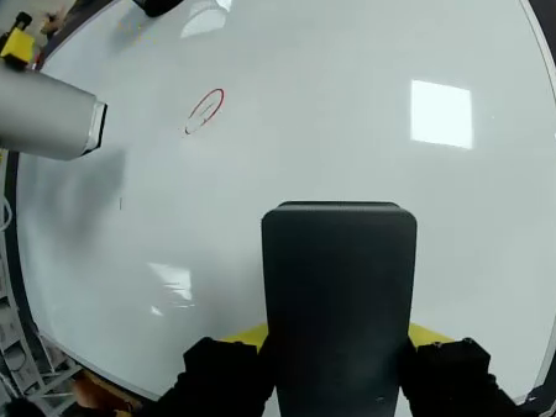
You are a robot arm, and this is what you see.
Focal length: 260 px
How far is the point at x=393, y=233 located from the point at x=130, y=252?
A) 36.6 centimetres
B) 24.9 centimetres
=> B) 24.9 centimetres
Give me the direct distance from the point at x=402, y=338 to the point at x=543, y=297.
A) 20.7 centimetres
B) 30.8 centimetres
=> A) 20.7 centimetres
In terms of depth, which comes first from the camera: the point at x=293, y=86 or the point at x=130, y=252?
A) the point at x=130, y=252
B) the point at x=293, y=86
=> B) the point at x=293, y=86
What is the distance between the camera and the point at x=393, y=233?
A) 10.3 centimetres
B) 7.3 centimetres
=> B) 7.3 centimetres
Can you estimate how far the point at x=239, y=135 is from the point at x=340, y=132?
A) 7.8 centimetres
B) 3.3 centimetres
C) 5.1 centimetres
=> A) 7.8 centimetres
